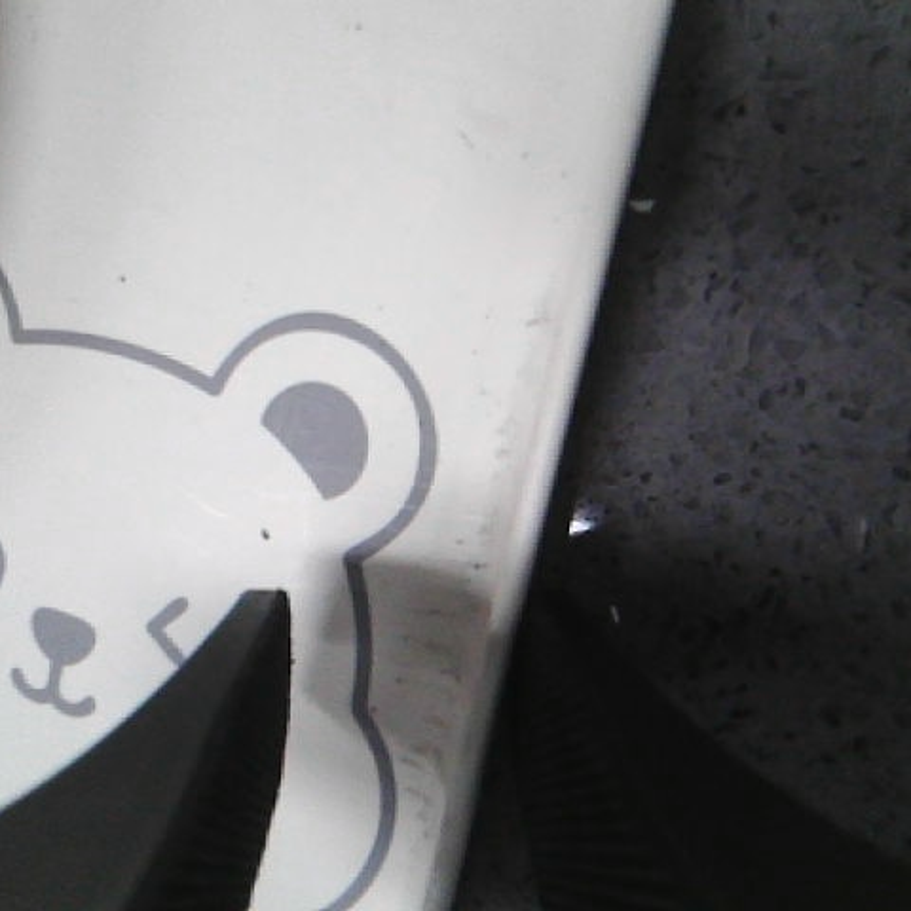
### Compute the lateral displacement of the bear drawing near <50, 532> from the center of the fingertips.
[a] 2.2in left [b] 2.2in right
a

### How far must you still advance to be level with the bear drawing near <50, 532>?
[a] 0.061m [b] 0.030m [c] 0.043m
b

